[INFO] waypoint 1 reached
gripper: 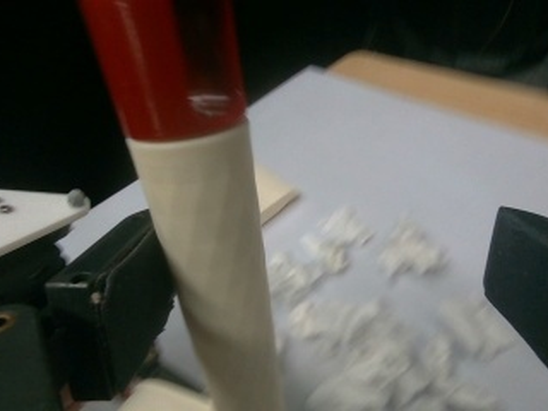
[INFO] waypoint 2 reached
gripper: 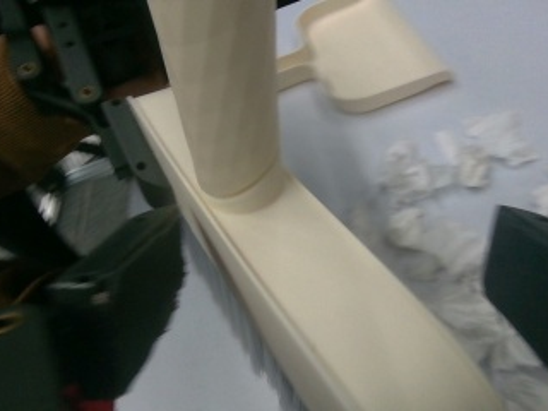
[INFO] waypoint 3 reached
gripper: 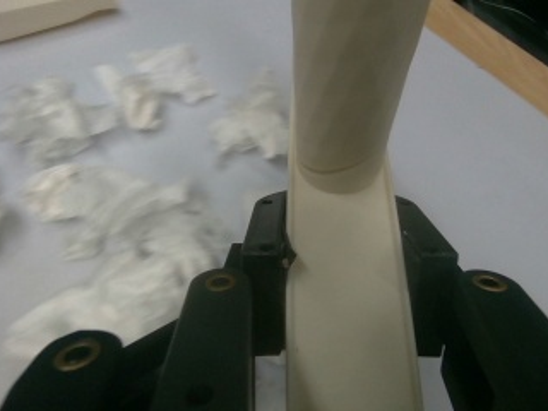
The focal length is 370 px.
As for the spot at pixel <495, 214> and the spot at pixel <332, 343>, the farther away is the spot at pixel <495, 214>.
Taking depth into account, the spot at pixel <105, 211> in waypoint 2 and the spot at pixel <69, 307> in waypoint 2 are 56.3 in apart.
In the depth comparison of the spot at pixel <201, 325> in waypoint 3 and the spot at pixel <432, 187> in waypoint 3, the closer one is the spot at pixel <201, 325> in waypoint 3.
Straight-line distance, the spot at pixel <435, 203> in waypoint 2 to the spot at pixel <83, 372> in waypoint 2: 9.1 in.
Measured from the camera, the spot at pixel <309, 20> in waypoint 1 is 46.4 in away.
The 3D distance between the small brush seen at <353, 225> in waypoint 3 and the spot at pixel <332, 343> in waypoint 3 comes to 1.1 in.
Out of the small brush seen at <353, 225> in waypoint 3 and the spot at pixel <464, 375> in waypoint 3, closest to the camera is the spot at pixel <464, 375> in waypoint 3.
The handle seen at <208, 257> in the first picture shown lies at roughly 2.9 in from the camera.
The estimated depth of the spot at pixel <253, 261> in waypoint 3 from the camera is 3.1 in.
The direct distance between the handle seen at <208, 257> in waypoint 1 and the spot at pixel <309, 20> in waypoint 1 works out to 49.7 in.
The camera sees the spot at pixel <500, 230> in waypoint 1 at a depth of 3.3 in.
